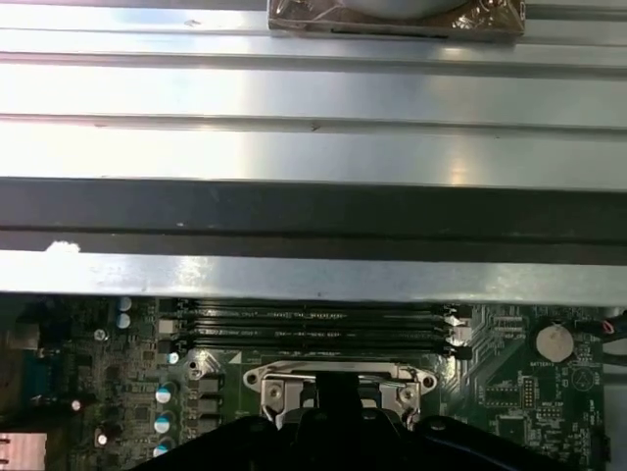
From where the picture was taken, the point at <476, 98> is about 9.7 inches away.
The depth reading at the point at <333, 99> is 9.7 inches.
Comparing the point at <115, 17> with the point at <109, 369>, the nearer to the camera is the point at <109, 369>.
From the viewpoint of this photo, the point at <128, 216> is 2.4 inches away.
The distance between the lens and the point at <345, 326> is 8.2 inches.
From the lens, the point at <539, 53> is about 9.7 inches away.
